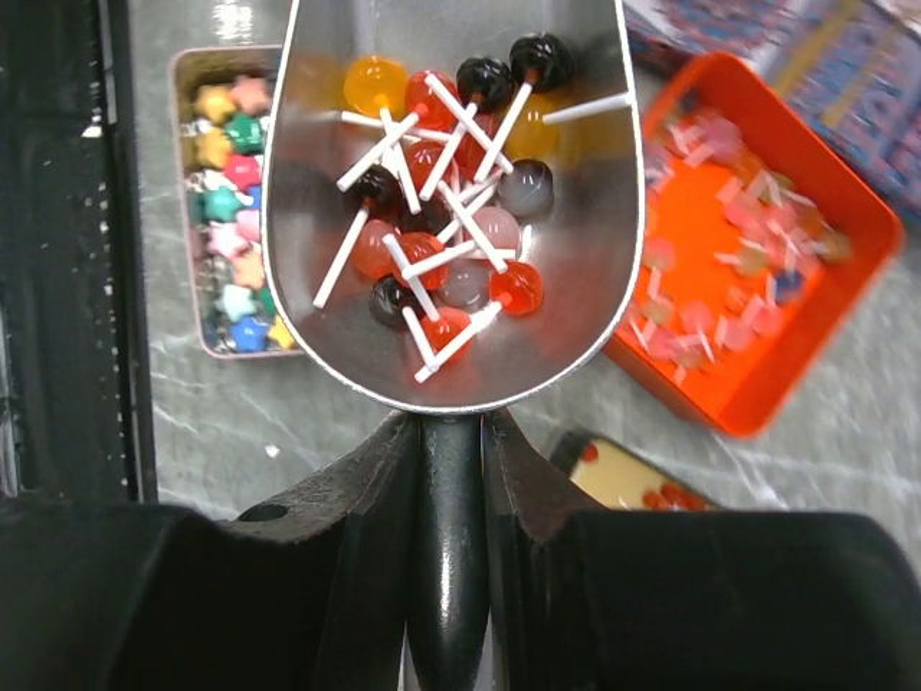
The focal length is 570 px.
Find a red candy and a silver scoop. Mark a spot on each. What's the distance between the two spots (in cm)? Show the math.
Red candy: at (515, 288), depth ≈ 13.7 cm
Silver scoop: at (586, 245), depth ≈ 13.1 cm
Difference across the image ≈ 1.9 cm
Depth difference = 13.7 − 13.1 = 0.6 cm
Straight-line distance = √(difference across the image² + depth difference²) = √(1.9² + 0.6²) = 2.0 cm
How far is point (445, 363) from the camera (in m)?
0.132
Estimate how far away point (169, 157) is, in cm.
35.2
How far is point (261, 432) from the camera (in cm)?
36.8
